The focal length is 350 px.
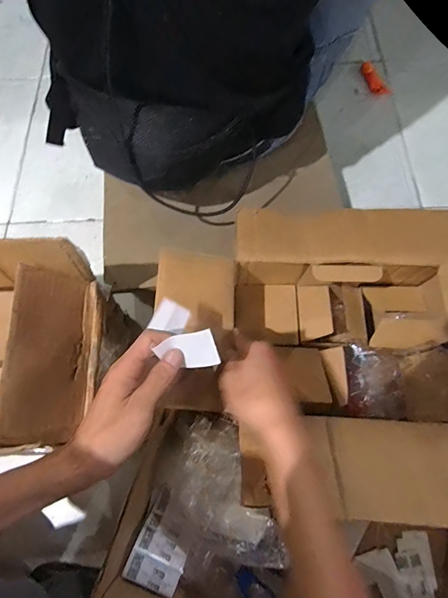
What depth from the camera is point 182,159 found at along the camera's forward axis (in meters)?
0.452

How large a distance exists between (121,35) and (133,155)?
124 mm

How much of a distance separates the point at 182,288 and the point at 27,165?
528mm

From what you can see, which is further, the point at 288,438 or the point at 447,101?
the point at 447,101

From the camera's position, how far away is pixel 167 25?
367 millimetres

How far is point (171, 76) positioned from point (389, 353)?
47.7cm

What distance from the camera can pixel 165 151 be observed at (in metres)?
0.443

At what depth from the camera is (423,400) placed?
469 mm

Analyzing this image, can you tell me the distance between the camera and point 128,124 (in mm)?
421

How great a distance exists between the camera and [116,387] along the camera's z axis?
0.288 meters

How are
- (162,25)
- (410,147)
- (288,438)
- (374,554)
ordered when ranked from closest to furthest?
(288,438) → (162,25) → (374,554) → (410,147)

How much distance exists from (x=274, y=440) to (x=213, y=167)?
38.4 centimetres

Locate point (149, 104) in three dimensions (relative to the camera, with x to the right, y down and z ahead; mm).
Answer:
(-90, -235, 416)

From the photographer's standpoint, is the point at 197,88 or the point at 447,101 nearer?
the point at 197,88

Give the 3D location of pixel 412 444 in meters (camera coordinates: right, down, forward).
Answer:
(0.192, 0.149, 0.367)

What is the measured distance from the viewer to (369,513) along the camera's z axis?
32.7 centimetres

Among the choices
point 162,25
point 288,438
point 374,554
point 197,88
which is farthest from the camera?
point 374,554

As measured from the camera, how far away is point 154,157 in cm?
44.2

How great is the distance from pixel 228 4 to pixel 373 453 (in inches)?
19.52

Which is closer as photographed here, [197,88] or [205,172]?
[197,88]

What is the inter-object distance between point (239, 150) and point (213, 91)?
100mm

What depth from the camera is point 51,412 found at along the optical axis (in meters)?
0.378

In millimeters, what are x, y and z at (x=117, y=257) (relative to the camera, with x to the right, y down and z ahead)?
(-173, -67, 559)
